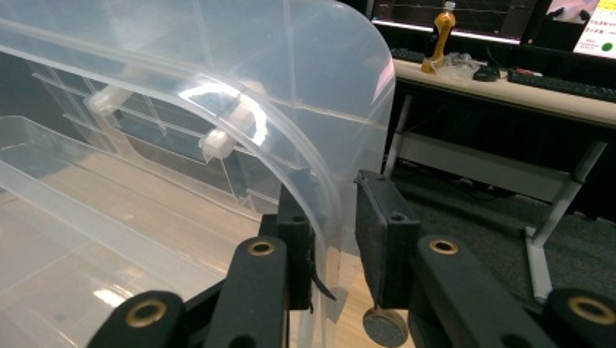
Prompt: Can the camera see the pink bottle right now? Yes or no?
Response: no

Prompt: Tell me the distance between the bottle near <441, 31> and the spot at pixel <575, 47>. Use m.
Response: approx. 0.53 m

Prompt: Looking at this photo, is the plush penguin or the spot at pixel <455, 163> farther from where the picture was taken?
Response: I can't find the plush penguin in this picture.

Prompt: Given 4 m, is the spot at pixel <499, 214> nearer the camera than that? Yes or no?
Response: yes

